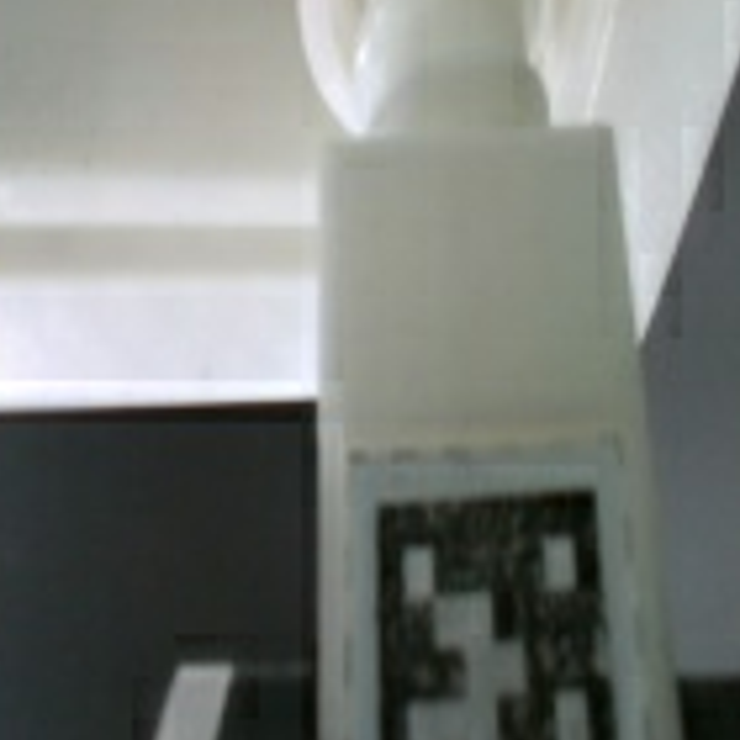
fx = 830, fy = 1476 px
From this vantage point, how far off is point 573,92 in centimeters? Round it. Say it as you would aloud.

twelve centimetres

If I'm looking through this camera, how far away is point 293,536 in centimeters? Round it. Say it as you would aloud.

twenty-three centimetres

How far back from the lens is point 192,520 in centimeters? Round it. Say it as you would aloud.

twenty-two centimetres

What is the distance between the camera and point 66,605 in centimeters? Round it. Say it as you would aloud.

twenty-four centimetres

What's the z-distance of point 668,531 from the camera in centimeters? Round it. Say it as you would aloud.

twenty-four centimetres

